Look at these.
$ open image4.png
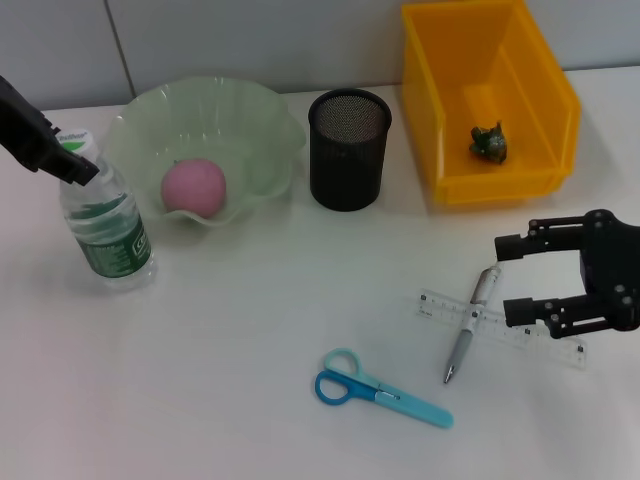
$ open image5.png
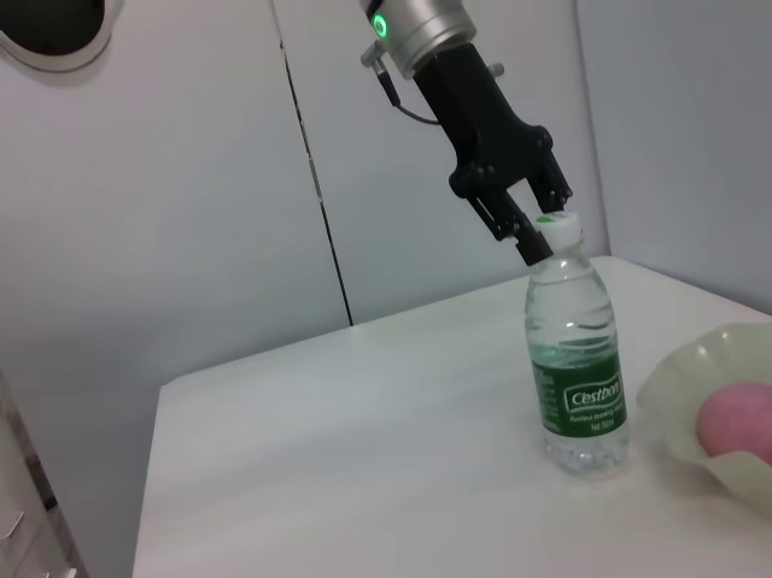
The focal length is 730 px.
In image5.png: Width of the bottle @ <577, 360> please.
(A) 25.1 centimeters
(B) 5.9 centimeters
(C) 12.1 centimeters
(B) 5.9 centimeters
